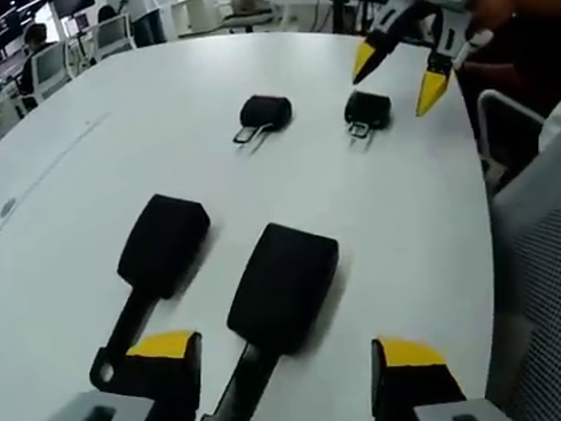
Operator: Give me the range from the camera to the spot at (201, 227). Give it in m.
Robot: 0.214
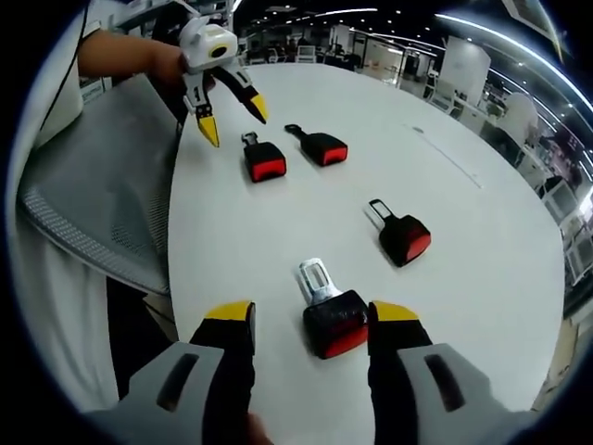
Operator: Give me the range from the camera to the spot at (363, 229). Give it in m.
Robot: 0.226
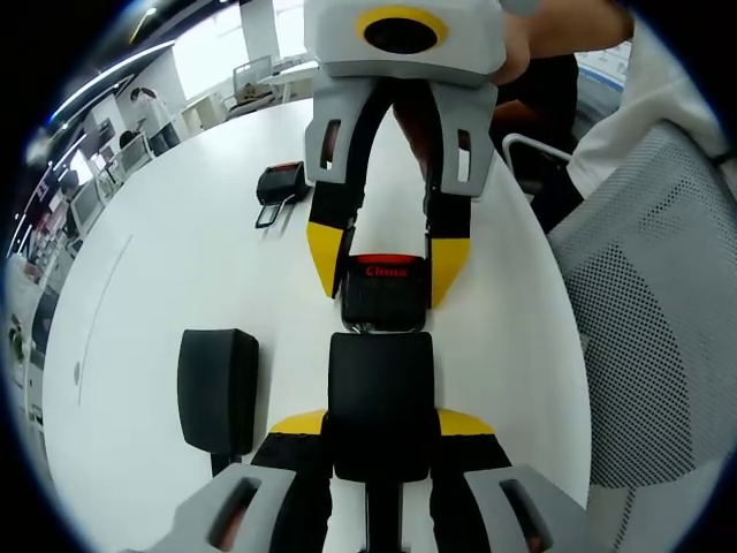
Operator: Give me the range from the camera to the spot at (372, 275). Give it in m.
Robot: 0.138
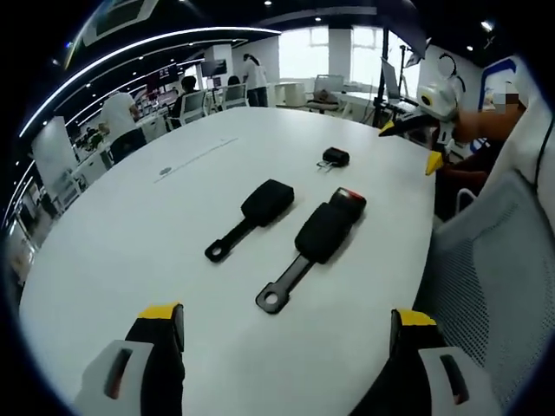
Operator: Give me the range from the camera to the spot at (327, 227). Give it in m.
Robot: 0.215
